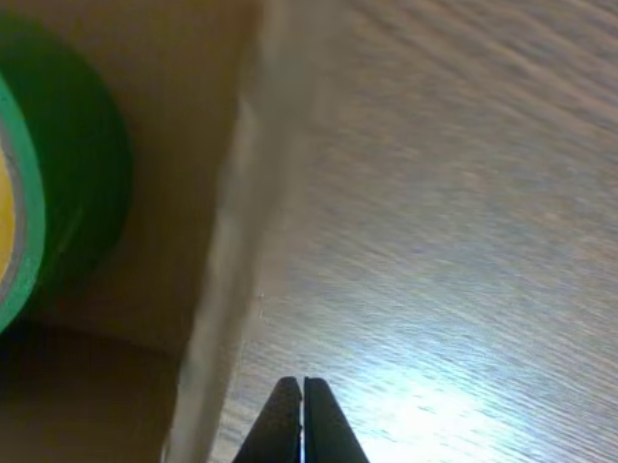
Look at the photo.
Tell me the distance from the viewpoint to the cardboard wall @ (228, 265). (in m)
0.149m from the camera.

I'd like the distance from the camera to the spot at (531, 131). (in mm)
141mm from the camera.

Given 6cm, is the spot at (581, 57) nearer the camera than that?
No

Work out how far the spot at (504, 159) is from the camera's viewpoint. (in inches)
Roughly 5.6in from the viewpoint.

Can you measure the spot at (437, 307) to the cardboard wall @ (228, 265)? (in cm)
That's roughly 7.3cm.

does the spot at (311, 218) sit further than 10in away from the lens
No

